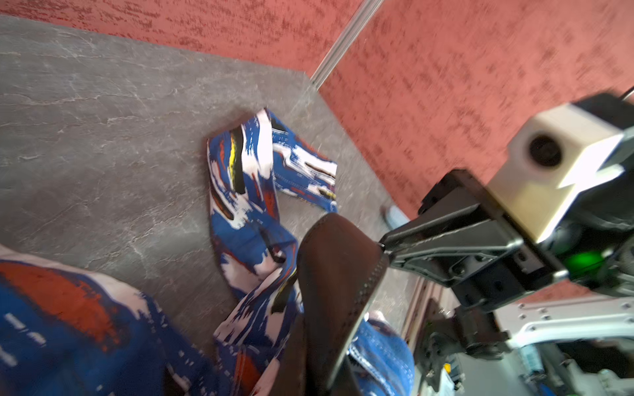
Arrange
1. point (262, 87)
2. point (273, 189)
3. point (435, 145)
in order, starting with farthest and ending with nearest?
point (435, 145) > point (262, 87) > point (273, 189)

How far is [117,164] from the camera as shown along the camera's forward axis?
286 millimetres

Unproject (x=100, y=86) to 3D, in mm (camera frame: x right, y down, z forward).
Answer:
(-308, -148, 320)

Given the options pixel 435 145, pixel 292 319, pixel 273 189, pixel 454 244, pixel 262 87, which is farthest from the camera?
pixel 435 145

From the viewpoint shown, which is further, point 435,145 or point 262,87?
point 435,145

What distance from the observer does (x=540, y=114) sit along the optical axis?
0.132 m

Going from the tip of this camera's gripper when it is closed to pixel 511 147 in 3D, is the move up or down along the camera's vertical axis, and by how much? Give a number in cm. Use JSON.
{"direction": "up", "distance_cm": 8.2}

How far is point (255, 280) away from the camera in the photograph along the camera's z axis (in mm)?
313

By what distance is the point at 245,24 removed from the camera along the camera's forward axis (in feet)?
1.687

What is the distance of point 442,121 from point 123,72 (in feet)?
2.484

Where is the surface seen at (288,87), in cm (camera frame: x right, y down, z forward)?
(-8.0, -30.5, 66.9)

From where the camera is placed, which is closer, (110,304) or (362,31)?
(110,304)

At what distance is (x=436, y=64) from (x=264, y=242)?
26.51 inches

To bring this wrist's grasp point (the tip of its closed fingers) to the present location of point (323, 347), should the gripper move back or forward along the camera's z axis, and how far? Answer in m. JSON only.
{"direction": "back", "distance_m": 0.028}

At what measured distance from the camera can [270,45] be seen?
607 mm

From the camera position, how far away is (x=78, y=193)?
0.811 feet

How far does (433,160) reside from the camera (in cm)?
70.8

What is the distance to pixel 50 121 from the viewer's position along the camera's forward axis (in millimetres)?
263

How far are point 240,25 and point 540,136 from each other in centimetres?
59.0

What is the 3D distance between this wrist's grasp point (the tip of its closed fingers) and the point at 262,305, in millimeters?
216

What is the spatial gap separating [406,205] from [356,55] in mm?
516

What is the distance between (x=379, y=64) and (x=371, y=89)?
7.2 centimetres

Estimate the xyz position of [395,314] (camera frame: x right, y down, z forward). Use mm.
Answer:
(175, 240, 482)

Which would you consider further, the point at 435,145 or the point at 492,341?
the point at 435,145

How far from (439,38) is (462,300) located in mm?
695

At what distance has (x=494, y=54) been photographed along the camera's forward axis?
567mm

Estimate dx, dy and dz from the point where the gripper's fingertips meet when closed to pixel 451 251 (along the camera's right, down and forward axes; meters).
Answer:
(0.099, -0.013, 0.065)
